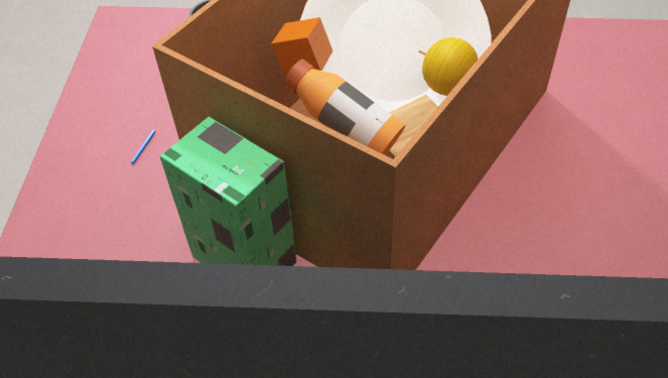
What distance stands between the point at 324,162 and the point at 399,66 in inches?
8.37

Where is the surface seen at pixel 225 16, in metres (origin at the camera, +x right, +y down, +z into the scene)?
(-0.108, -0.171, 0.733)

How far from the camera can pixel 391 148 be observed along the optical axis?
2.323 feet

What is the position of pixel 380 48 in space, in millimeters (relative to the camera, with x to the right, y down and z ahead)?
(50, -152, 796)

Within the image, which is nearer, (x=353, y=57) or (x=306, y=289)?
(x=306, y=289)

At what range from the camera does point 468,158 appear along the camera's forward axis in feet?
2.46

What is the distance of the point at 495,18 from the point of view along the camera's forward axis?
89.9 centimetres

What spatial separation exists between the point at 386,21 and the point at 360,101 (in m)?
0.17

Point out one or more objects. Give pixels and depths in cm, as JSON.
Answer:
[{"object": "plate", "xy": [394, 21], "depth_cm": 79.9}, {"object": "box", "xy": [230, 198], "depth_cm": 63.1}, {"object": "cube", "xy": [302, 44], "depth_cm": 71.7}, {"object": "bottle", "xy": [344, 107], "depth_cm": 66.8}]

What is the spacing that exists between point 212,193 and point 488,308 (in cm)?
39.3

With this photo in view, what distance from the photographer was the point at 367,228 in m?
0.66

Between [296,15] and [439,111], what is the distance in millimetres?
297

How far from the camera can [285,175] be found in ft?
2.20

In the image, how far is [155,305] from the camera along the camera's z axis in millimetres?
296

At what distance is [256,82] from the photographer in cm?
83.3

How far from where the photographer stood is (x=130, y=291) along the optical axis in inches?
11.77

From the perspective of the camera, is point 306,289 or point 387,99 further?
point 387,99
